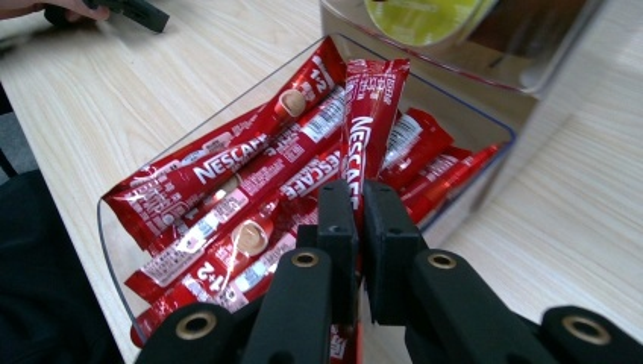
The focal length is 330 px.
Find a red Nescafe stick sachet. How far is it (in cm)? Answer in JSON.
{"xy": [147, 205], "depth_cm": 14.3}
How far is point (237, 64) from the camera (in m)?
0.32
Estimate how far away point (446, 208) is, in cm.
13.9
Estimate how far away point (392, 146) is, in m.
0.15
